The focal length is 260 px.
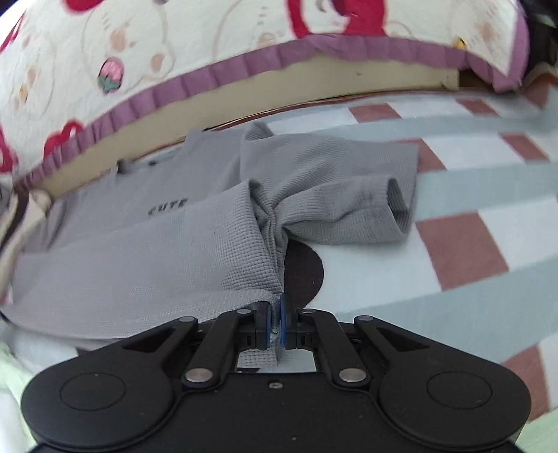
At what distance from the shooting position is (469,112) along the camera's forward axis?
286 millimetres

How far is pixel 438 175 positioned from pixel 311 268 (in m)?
0.165

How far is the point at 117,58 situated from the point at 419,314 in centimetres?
55.9

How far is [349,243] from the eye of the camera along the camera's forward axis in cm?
20.3

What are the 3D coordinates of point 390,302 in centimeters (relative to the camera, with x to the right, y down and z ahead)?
(7.8, 4.1, 16.3)

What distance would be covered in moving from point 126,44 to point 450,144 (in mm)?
524

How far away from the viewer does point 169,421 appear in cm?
4.1

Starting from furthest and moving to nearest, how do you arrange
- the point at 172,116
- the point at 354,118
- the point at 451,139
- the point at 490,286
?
1. the point at 172,116
2. the point at 354,118
3. the point at 451,139
4. the point at 490,286

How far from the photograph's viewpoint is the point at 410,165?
21.8 centimetres

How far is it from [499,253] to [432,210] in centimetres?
7.3

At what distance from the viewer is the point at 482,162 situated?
0.711ft

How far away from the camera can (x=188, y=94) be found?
0.388 meters

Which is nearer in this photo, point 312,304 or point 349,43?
point 312,304

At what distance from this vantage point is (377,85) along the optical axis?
0.372 metres

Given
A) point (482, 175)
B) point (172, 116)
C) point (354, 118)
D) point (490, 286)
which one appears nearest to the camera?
point (490, 286)

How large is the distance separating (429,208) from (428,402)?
20.0 cm

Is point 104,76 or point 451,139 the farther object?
point 104,76

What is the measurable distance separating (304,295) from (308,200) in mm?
73

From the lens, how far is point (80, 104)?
36.7cm

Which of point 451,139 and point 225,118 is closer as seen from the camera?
point 451,139

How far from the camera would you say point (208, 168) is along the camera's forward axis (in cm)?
33.5

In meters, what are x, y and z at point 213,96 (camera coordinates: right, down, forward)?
(-0.109, -0.254, 0.396)

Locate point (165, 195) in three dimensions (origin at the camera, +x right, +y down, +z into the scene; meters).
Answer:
(-0.149, -0.063, 0.327)
